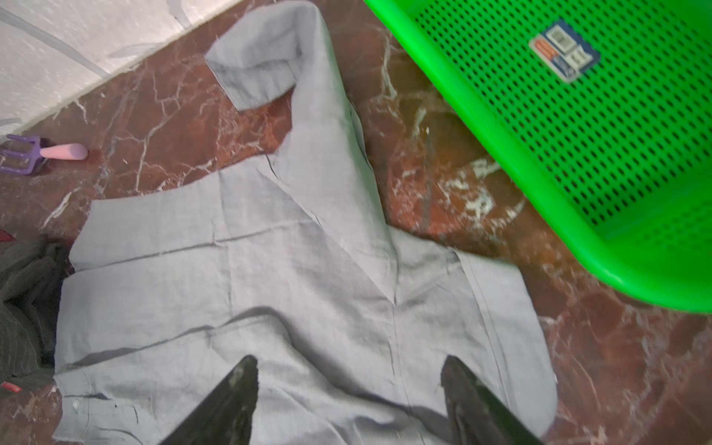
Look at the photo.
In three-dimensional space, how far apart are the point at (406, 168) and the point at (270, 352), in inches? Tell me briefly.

Around 9.8 in.

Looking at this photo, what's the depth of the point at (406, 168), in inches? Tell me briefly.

Estimated at 11.0 in.

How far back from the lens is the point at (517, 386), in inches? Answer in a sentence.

The point at (517, 386) sits about 8.6 in away.

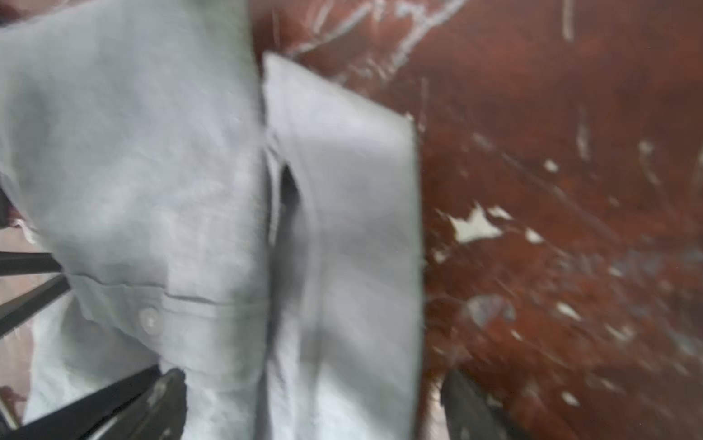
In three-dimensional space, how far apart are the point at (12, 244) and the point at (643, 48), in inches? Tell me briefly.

Around 19.8 in.

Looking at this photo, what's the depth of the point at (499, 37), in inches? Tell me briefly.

Estimated at 3.5 in.

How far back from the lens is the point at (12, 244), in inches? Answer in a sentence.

The point at (12, 244) sits about 11.6 in away.

